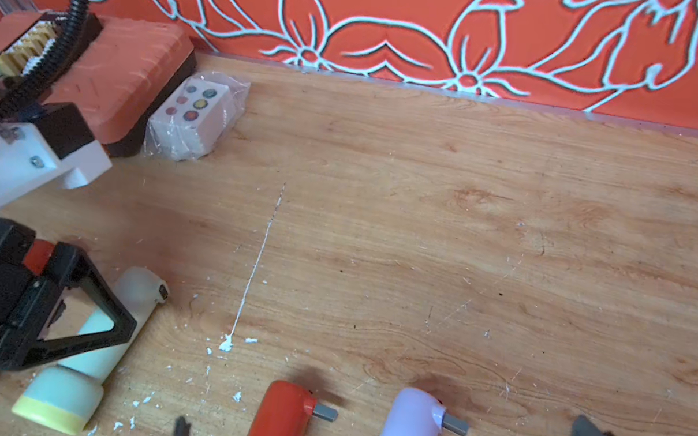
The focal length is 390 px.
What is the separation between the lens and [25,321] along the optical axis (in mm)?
236

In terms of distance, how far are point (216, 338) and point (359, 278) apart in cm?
13.4

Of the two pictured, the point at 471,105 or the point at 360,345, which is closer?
the point at 360,345

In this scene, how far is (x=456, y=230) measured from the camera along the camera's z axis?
1.270ft

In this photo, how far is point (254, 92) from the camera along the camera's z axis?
0.554 meters

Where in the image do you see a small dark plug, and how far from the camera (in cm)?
(161, 289), 36.5 cm

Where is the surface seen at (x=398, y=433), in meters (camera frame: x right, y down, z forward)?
(0.034, 0.136, 0.255)

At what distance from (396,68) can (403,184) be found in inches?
8.12

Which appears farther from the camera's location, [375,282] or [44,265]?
[375,282]

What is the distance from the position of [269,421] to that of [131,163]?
35.0cm

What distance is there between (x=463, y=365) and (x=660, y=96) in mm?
410

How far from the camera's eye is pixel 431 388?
0.301 m

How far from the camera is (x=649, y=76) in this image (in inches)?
17.30

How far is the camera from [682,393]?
0.907ft

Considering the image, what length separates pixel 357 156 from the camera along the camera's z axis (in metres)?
0.464

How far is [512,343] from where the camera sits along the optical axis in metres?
0.315

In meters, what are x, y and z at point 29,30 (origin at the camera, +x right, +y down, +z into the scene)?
(-0.395, -0.217, 0.534)

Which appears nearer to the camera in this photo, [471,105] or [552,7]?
[552,7]
